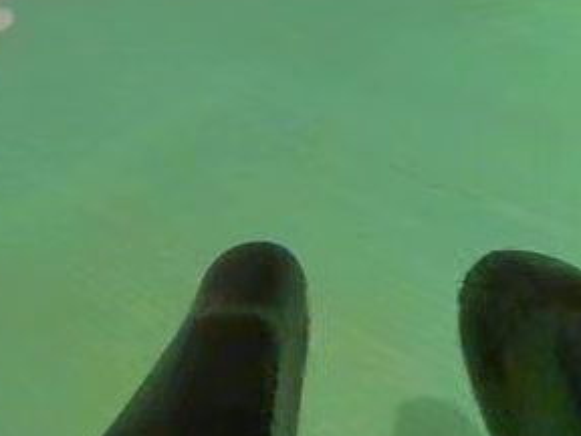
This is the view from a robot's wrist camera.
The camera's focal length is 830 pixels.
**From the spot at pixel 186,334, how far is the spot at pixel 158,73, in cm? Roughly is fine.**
24 cm.

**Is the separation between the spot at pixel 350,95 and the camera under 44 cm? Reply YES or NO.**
YES.

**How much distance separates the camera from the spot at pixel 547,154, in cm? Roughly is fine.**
21 cm.

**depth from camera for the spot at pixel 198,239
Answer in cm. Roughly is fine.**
22 cm.

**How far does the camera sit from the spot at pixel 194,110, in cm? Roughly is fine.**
28 cm.

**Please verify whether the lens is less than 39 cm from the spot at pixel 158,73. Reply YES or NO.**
YES.

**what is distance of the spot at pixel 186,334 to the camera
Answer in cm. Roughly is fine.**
8 cm.

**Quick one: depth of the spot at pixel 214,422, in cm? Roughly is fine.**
6 cm.

